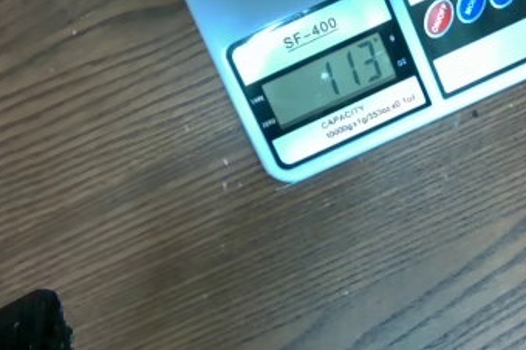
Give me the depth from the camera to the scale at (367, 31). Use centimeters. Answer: 20.3 centimetres
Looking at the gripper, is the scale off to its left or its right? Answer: Right
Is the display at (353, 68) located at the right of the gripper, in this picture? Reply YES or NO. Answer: YES
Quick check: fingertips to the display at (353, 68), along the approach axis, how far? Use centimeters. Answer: 12.7 centimetres
